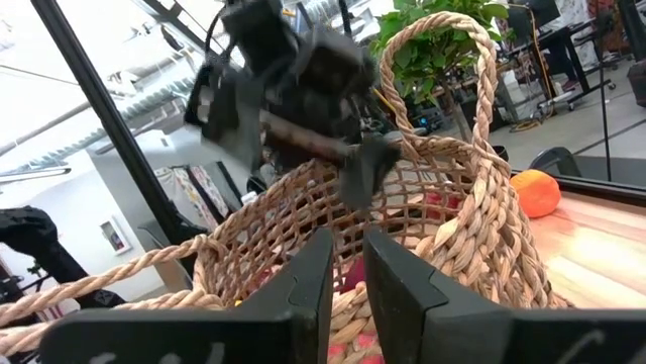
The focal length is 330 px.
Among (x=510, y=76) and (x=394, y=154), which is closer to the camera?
(x=394, y=154)

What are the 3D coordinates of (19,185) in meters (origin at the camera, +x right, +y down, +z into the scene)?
(-4.169, 0.009, 4.449)

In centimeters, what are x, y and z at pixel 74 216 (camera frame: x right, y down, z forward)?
(-358.3, 46.7, 467.3)

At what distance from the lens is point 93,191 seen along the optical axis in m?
4.811

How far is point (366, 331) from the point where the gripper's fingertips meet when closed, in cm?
6.4

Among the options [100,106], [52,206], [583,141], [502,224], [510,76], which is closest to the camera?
[502,224]

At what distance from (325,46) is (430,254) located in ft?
0.639

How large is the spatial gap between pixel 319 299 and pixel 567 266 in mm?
443

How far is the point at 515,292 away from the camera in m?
0.190

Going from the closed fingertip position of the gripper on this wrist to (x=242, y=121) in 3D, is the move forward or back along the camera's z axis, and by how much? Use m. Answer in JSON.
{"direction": "forward", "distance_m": 0.136}

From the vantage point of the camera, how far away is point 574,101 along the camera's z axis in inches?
142.47

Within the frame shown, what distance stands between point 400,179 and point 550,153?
43.2cm

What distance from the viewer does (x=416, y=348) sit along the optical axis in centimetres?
6.2

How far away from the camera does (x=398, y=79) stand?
1.951ft

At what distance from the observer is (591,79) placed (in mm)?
3595

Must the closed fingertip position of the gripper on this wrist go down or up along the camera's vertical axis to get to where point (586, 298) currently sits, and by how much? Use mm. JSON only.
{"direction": "down", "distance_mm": 97}

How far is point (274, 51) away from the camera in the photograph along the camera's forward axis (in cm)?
30.7

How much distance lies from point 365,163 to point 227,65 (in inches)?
5.28

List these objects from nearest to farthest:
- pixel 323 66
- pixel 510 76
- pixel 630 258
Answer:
pixel 323 66 < pixel 630 258 < pixel 510 76

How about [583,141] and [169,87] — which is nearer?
[583,141]

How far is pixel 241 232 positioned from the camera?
35.0cm

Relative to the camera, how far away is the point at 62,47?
2.178ft

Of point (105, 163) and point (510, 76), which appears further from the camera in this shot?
point (105, 163)

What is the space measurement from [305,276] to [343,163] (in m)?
0.238

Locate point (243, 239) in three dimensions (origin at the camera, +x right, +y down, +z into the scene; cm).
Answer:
(-8.2, 5.9, 35.2)

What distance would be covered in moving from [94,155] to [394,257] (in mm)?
5928

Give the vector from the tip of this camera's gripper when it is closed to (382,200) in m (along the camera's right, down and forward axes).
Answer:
(0.067, 0.001, 0.292)
